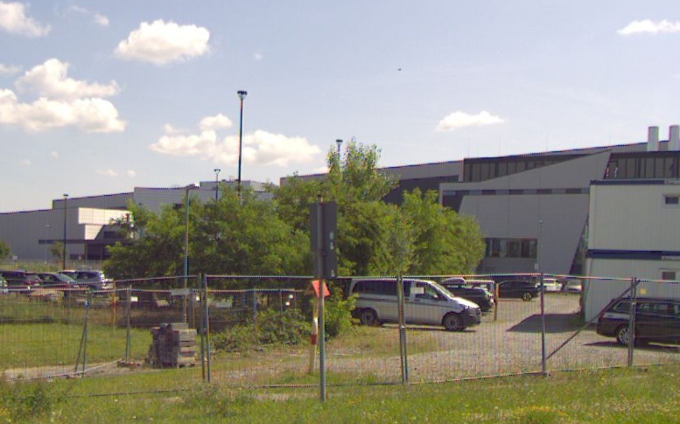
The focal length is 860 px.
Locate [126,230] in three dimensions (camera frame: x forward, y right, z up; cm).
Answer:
(3589, -906, -72)

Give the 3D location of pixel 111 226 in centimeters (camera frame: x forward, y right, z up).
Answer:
(3573, -970, -58)

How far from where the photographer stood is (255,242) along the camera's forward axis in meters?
32.4

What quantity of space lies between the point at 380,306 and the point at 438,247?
27.1 m

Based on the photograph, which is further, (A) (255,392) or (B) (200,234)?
(B) (200,234)

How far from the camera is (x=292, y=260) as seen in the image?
33.1 metres

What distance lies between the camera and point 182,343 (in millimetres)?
22133

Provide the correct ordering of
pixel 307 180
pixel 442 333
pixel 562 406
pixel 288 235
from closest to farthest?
pixel 562 406, pixel 442 333, pixel 288 235, pixel 307 180

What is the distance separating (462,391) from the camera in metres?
11.9

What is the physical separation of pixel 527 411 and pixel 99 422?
4526mm

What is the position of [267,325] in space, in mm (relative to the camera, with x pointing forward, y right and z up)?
(29209, -2473, -3719)

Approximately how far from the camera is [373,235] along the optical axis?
39.5 metres

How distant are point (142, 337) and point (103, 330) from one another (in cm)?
131

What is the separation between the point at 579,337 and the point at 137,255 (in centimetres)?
1856

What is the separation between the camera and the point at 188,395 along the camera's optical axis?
11347 millimetres

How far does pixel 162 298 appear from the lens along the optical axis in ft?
119

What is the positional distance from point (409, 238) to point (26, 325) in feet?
102

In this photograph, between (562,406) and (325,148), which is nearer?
(562,406)

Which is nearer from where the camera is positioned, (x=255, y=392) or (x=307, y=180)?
(x=255, y=392)

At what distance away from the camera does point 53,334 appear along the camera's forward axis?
77.0 ft

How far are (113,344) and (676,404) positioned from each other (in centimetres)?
1674

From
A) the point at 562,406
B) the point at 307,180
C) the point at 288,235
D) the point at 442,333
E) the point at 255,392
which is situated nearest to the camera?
the point at 562,406

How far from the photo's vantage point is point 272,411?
9425 mm
